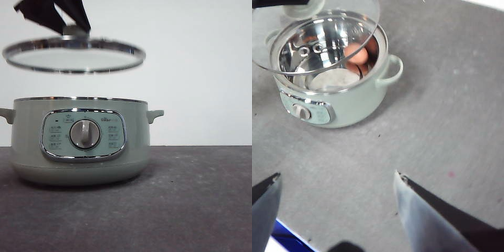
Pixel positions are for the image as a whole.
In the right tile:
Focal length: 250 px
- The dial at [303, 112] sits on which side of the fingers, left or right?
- The answer is left.
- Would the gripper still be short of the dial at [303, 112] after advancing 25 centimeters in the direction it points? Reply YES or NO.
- YES
